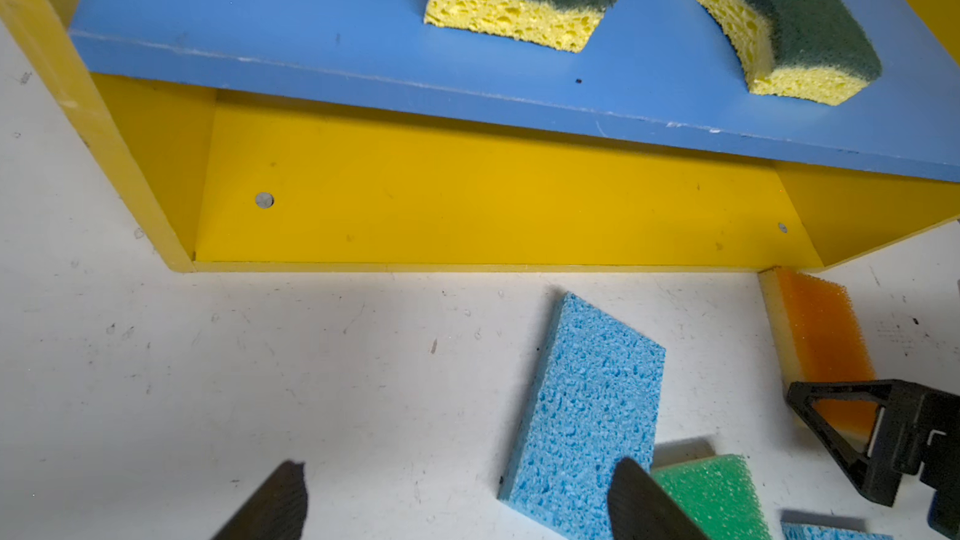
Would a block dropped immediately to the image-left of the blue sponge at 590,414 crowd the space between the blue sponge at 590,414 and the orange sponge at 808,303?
no

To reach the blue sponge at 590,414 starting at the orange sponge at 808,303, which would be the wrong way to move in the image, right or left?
right

